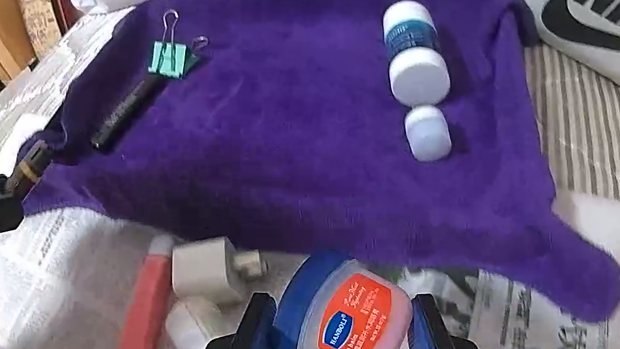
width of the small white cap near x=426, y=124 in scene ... 2.3 centimeters
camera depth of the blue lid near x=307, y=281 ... 11.0 centimeters
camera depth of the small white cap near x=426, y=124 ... 20.9 centimeters
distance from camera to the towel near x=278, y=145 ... 24.0 centimeters
